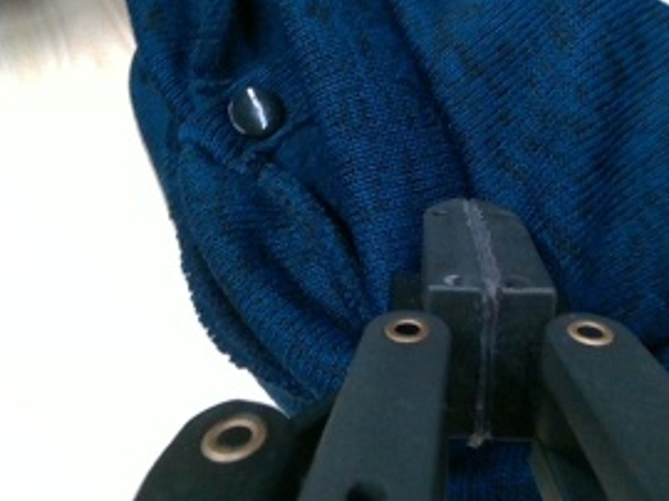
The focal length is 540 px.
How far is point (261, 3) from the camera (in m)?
0.174
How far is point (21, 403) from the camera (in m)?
0.144
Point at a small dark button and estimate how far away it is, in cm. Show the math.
Pixel: (258, 110)
Edge pixels: (235, 128), (277, 97)
Apparent span = sqrt((277 - 235)^2 + (128 - 97)^2) = 52 px
Physical span: about 1.5 cm
Depth = focal length * physical span / apparent span = 540 * 1.5 / 52 = 15.6 cm
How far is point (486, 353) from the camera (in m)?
0.080
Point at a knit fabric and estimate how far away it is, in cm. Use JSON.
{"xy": [583, 115], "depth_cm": 11.4}
